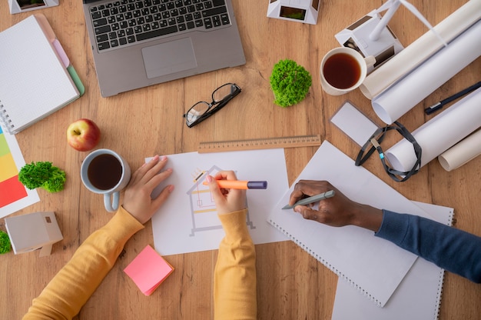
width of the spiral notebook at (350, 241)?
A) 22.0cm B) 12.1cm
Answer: A)
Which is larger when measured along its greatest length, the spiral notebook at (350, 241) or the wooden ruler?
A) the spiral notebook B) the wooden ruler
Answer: A)
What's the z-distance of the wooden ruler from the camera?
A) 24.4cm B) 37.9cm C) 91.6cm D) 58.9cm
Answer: C)
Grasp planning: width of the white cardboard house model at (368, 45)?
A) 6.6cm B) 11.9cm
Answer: B)
